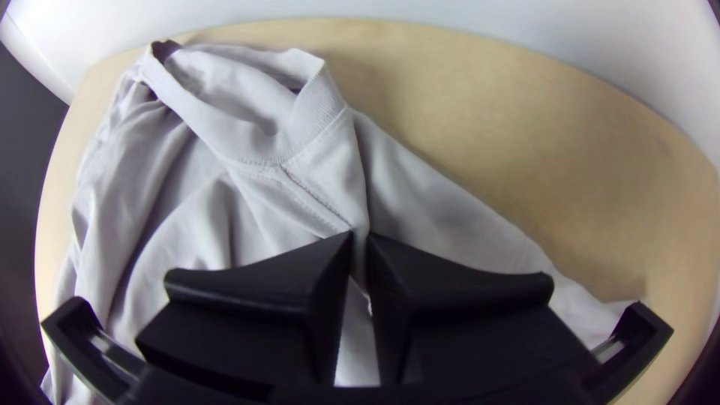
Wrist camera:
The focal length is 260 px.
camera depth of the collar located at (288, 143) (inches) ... 4.4
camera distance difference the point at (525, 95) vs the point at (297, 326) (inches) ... 3.9
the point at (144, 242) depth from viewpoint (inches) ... 4.5
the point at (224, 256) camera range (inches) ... 4.4
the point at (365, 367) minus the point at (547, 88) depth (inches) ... -2.0
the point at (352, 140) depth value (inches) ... 4.3
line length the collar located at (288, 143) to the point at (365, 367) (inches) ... 4.1
